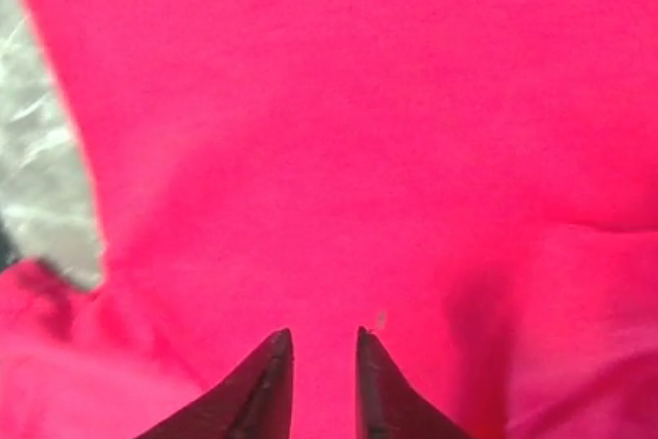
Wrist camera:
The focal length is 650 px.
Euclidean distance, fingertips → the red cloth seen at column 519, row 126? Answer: around 0.071m
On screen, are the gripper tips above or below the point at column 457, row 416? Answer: above
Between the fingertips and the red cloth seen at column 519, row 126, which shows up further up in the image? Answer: the red cloth seen at column 519, row 126
